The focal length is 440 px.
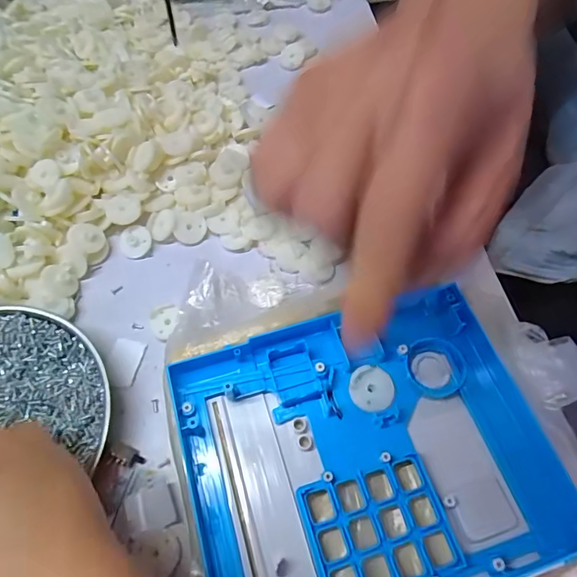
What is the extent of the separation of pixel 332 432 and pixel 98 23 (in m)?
0.41

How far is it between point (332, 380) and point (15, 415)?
0.18m

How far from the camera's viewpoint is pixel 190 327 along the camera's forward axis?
0.26m

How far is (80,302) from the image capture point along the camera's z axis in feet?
0.95

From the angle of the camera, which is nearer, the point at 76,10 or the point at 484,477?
the point at 484,477

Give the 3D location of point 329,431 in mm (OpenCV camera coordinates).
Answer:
(20, 72, 225)

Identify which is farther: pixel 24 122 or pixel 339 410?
pixel 24 122

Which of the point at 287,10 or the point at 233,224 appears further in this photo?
the point at 287,10

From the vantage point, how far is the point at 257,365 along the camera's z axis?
236mm

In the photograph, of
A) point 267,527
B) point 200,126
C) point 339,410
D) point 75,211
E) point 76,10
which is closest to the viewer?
point 267,527

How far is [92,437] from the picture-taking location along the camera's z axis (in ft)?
0.81

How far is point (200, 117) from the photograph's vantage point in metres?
0.34

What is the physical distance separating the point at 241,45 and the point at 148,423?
0.34 m

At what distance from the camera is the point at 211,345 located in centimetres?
23.6

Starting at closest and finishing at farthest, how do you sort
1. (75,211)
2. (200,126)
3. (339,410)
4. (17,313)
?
(339,410) < (17,313) < (75,211) < (200,126)

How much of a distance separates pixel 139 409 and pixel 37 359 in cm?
6.6

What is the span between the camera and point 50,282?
0.28 m

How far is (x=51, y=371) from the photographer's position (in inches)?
10.06

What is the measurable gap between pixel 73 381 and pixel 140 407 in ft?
0.14

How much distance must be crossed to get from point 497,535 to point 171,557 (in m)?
0.15

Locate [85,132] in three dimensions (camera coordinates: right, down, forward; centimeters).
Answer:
(-14.2, -10.9, 30.8)

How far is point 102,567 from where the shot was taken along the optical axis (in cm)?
12.6

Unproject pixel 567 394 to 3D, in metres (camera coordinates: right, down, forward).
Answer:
(0.142, 0.054, 0.230)
